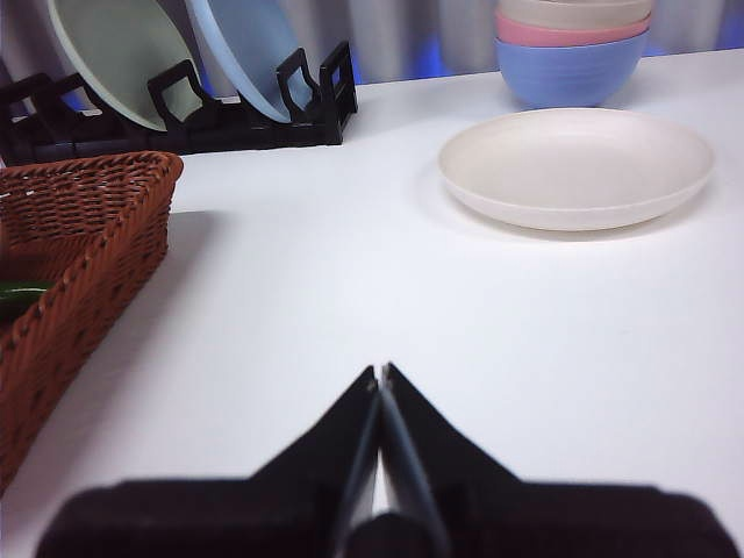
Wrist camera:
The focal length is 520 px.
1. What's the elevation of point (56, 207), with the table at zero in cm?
3.8
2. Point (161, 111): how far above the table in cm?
4.8
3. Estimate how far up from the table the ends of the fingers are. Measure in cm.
9.7
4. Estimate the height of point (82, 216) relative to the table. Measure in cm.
3.0
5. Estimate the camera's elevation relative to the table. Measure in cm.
19.3
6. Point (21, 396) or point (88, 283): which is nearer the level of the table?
point (21, 396)
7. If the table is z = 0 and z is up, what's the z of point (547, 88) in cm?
3.8
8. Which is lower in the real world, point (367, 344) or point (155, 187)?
point (367, 344)
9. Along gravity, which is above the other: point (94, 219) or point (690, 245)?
point (94, 219)
